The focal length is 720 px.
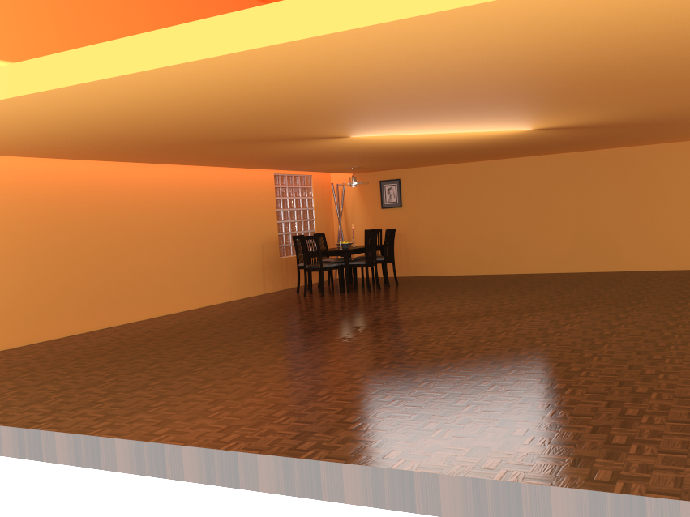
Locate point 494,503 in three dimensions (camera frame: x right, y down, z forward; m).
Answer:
(0.55, 0.90, 2.63)

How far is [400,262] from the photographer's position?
37.7ft

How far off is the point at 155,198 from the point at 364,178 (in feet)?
13.8

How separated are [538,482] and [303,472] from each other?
0.98 m

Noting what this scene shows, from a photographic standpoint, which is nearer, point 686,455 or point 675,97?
point 686,455

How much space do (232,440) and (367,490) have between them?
777mm

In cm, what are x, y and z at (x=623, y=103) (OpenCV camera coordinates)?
(209, -116, 531)

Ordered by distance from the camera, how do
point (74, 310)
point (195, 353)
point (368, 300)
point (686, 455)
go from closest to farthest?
1. point (686, 455)
2. point (195, 353)
3. point (74, 310)
4. point (368, 300)

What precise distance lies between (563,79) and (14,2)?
533 cm

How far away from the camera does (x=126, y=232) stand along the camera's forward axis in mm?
7985

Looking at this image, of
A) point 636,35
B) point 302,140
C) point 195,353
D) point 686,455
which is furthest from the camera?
point 302,140

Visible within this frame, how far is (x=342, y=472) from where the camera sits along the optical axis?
2935mm

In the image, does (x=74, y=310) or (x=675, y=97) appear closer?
(x=675, y=97)

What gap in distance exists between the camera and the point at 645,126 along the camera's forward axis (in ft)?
23.4

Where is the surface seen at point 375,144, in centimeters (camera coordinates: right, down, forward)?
(31, -115, 724)

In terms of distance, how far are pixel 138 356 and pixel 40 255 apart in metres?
1.96

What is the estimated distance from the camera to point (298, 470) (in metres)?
3.04

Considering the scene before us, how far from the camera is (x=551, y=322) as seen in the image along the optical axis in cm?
600

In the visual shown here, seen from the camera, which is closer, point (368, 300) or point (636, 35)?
point (636, 35)

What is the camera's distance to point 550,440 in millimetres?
3013

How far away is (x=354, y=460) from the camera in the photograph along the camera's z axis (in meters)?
2.95

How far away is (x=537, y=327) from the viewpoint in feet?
19.1

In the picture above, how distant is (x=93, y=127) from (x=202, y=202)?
4.22 meters
